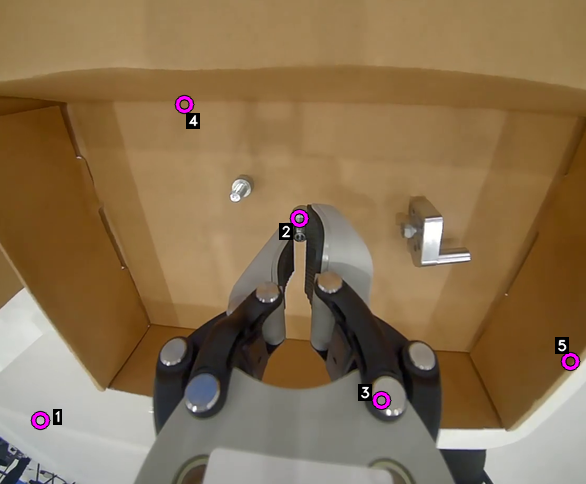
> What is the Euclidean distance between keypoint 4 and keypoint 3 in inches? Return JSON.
{"result_in": 6.3}
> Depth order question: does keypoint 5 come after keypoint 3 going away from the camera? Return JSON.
{"result": true}
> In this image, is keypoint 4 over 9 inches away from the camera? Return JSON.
{"result": false}
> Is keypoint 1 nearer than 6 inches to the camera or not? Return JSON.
{"result": false}
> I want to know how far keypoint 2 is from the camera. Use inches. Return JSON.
{"result_in": 5.0}
